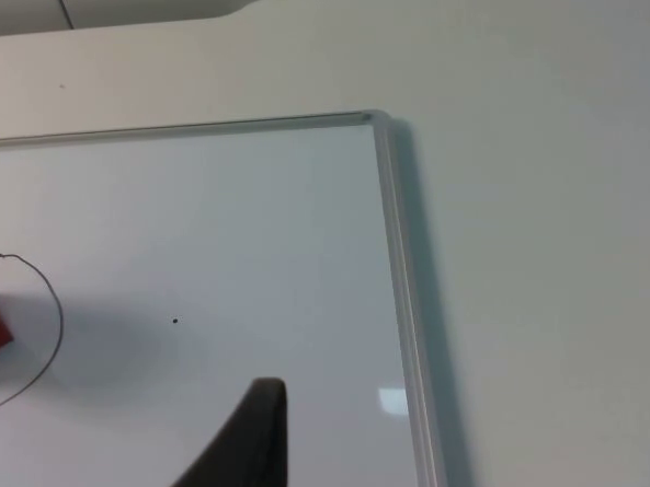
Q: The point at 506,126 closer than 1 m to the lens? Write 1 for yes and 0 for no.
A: 1
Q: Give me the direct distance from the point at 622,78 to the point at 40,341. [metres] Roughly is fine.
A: 0.52 m.
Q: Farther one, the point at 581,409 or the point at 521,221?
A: The point at 521,221.
